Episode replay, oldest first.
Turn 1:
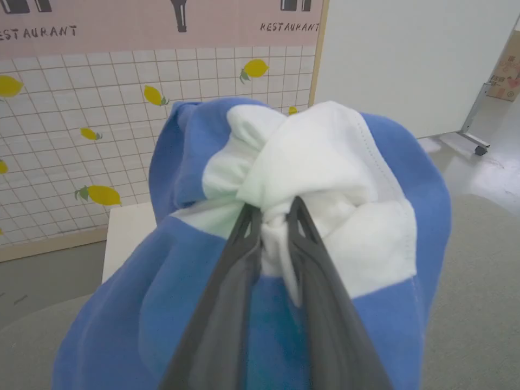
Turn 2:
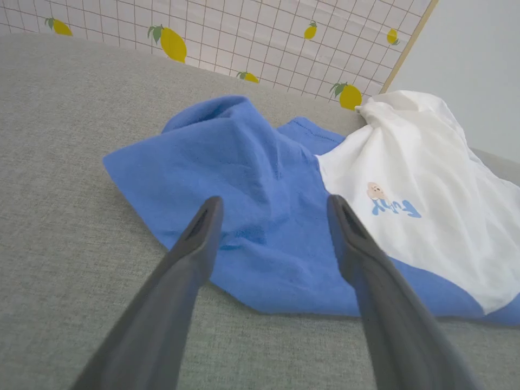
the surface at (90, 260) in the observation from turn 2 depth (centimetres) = 14.2
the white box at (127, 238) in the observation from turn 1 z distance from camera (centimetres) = 79.3
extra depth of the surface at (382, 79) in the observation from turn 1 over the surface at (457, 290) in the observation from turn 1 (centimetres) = 66.4
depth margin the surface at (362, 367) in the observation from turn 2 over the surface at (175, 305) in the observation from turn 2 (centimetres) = 7.1
